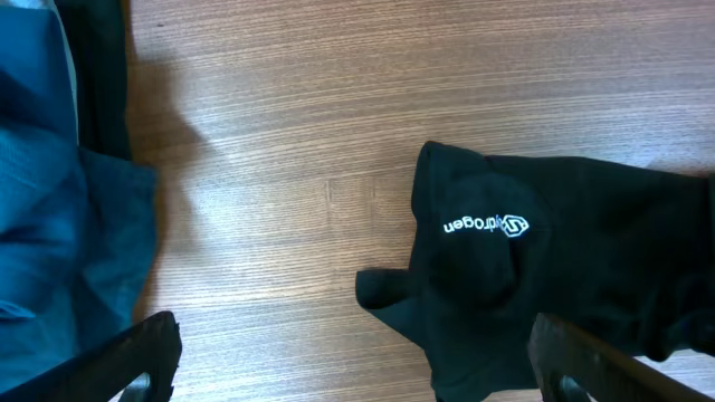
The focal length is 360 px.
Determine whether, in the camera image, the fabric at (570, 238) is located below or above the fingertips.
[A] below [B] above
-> B
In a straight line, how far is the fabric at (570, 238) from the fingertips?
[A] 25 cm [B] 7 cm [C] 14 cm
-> A
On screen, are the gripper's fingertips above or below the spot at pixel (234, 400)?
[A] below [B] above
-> B
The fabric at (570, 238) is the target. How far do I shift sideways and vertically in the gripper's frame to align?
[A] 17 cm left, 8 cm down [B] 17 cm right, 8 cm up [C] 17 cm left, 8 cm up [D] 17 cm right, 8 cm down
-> D
